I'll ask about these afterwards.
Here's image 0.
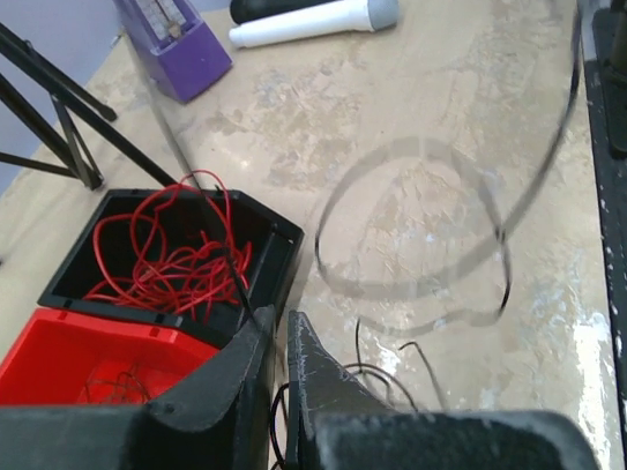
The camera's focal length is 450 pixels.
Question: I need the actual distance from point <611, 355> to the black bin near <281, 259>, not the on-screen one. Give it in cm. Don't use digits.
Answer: twenty-four centimetres

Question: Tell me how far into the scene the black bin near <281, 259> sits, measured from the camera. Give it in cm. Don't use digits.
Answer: thirty-six centimetres

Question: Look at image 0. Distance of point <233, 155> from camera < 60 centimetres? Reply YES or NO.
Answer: YES

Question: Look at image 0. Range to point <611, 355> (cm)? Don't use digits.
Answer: twenty-eight centimetres

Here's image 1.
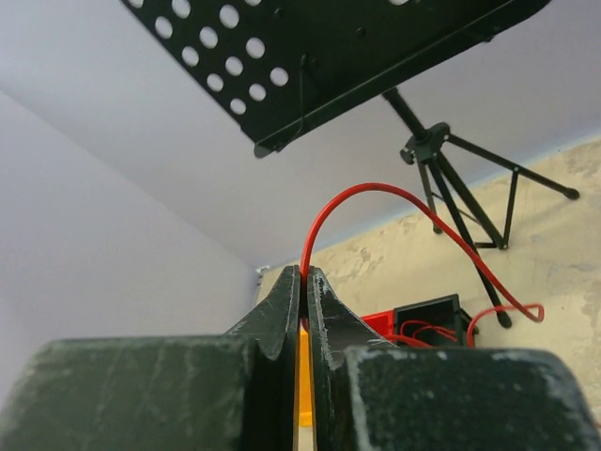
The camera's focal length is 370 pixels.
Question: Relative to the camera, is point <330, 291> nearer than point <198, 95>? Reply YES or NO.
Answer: YES

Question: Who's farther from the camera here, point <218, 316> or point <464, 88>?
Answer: point <218, 316>

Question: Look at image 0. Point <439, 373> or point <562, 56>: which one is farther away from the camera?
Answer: point <562, 56>

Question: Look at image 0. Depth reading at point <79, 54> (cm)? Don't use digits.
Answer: seventy-six centimetres

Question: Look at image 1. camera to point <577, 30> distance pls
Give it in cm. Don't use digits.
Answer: fifty-nine centimetres

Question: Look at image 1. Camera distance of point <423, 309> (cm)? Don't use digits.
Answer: sixty-three centimetres

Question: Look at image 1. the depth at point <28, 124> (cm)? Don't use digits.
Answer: eighty-seven centimetres

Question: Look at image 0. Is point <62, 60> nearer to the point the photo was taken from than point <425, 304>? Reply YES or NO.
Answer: NO

